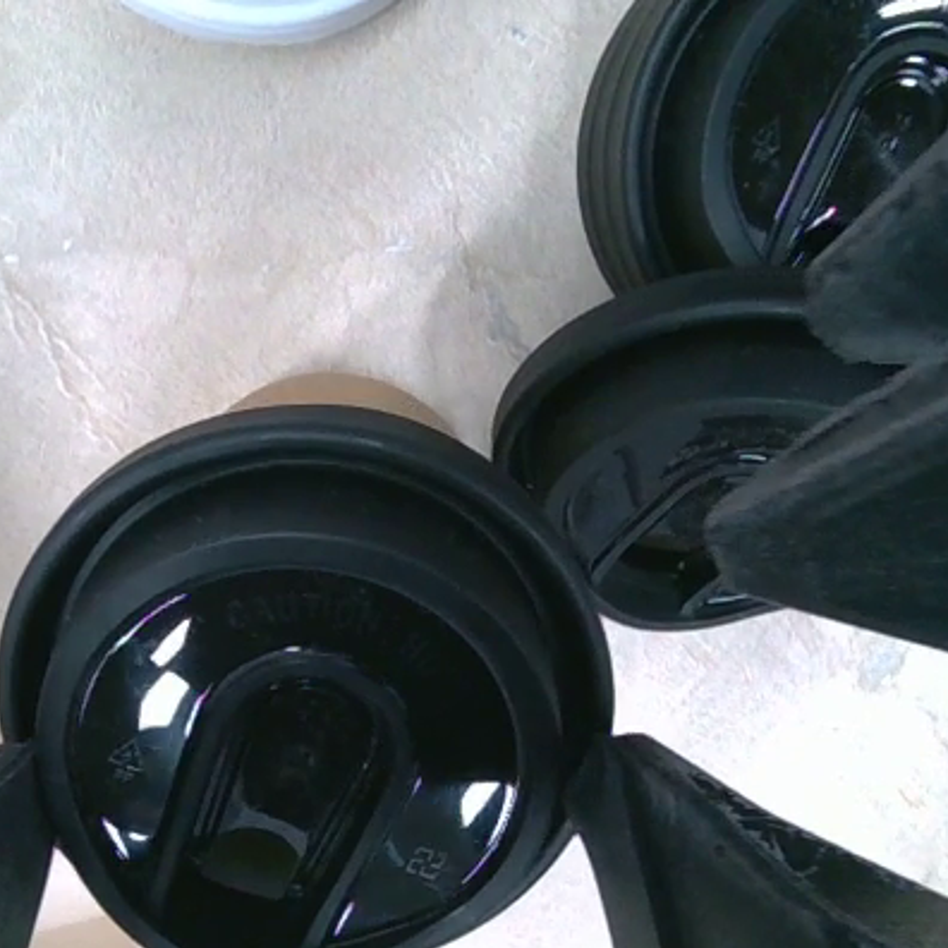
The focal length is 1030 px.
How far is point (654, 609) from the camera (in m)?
0.22
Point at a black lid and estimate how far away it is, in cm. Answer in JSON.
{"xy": [302, 671], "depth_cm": 12.7}
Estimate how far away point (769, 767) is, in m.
0.27
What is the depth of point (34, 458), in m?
0.23
